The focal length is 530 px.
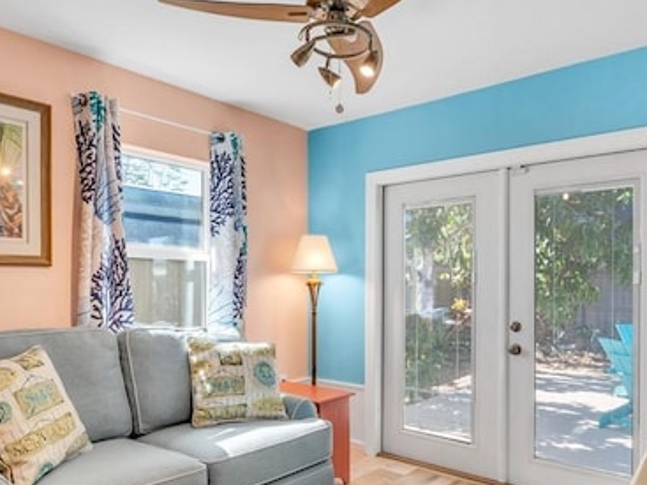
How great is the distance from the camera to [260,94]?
3.47 m

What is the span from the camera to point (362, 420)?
12.5ft

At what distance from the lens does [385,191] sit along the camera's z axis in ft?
12.7

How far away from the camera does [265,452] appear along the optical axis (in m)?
2.27

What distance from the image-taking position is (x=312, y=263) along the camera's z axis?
3.58m

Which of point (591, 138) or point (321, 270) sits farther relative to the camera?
point (321, 270)

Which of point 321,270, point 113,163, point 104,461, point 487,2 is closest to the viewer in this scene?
point 104,461

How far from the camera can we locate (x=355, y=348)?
3887 millimetres

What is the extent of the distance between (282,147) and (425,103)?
1.11 metres

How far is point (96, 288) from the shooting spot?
2.74 metres

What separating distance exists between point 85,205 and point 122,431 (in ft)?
3.88

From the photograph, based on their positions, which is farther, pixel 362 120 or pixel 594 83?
pixel 362 120

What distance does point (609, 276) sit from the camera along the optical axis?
2906 mm

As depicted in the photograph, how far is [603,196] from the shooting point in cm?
295

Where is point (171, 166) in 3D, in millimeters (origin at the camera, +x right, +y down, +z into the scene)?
(-955, -465, 3341)

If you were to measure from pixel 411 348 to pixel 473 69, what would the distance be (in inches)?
71.3

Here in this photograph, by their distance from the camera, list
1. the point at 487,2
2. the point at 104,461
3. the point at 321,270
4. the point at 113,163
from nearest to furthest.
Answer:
the point at 104,461 < the point at 487,2 < the point at 113,163 < the point at 321,270

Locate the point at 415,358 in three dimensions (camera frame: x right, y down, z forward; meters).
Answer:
(0.63, 0.82, 3.64)

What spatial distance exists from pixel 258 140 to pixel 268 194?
1.30ft

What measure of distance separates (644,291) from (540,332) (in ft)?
1.88

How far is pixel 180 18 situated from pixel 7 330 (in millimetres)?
1677

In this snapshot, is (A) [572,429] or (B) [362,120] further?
(B) [362,120]

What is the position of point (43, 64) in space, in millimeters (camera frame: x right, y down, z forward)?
(-1425, -893, 2727)
